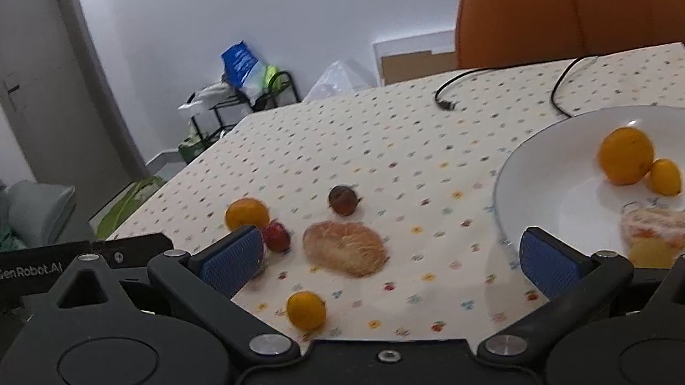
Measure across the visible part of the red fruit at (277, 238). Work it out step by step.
True size ≈ 2.7 cm
Edge pixels: (265, 226), (289, 250)
Size in the image = √((289 - 265)² + (250 - 226)²) = 34 px
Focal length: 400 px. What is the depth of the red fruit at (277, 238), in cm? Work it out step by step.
Depth = focal length × true size / size in the image = 400 × 2.7 / 34 = 31.8 cm
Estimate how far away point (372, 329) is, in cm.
21.6
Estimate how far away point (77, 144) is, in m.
2.08
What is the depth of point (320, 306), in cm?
22.6
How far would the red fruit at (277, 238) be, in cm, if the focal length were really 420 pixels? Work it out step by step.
Depth = focal length × true size / size in the image = 420 × 2.7 / 34 = 33.4 cm
